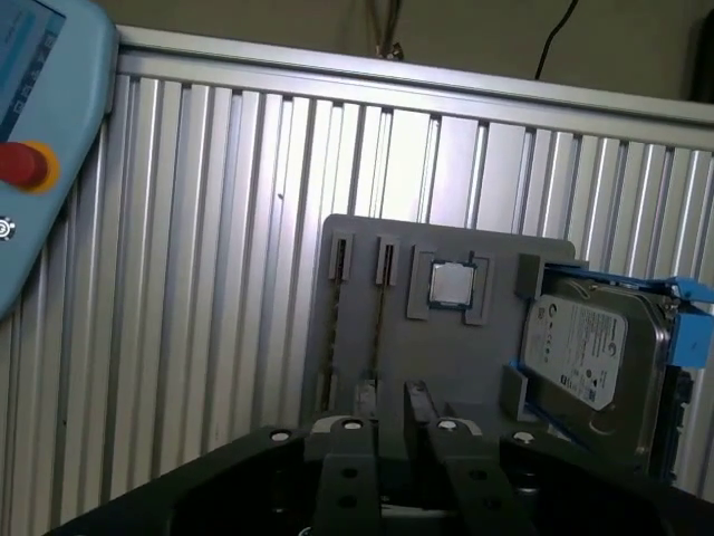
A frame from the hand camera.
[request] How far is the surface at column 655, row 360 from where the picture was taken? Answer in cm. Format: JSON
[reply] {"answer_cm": 21.8}
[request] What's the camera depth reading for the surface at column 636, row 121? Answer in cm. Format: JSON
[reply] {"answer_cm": 36.0}
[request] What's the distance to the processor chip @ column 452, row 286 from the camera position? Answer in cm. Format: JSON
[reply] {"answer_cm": 34.6}
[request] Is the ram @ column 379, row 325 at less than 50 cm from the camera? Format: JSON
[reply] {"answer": true}
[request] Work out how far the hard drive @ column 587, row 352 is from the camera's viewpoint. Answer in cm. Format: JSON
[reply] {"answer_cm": 27.1}
